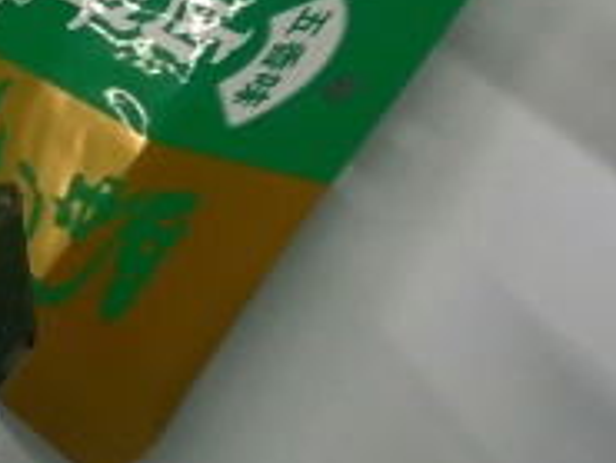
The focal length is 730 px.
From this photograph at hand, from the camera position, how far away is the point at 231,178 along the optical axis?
0.460ft

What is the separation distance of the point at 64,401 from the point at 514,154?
10.1 cm

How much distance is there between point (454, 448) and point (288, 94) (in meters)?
0.07

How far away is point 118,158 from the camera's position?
15.5 cm

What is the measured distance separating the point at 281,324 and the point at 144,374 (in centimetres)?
3.0

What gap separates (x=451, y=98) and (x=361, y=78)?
0.098 feet

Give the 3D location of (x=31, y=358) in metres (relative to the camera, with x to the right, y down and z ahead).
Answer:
(-0.052, 0.023, 0.138)

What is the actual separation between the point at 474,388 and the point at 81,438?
6.9 centimetres

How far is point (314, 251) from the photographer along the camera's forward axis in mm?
149

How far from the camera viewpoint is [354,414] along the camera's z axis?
0.434 feet

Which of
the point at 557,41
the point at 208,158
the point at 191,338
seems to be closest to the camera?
the point at 191,338

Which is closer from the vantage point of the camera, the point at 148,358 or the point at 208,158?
the point at 148,358

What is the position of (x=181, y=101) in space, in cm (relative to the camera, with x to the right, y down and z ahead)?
(-2.8, -2.9, 16.1)

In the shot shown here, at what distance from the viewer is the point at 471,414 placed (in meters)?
0.13

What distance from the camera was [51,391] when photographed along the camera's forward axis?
13.3 cm

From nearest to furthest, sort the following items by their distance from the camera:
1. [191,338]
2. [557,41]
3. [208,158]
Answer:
[191,338]
[208,158]
[557,41]

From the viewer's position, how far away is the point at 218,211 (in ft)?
0.45

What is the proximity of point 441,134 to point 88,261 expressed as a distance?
0.08m

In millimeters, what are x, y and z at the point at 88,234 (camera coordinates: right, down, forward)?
(-45, 0, 148)

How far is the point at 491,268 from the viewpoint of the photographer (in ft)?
0.46

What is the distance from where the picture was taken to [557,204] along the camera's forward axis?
14.6 centimetres

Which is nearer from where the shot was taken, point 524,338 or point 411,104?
point 524,338

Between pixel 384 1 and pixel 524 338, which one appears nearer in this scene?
pixel 524 338
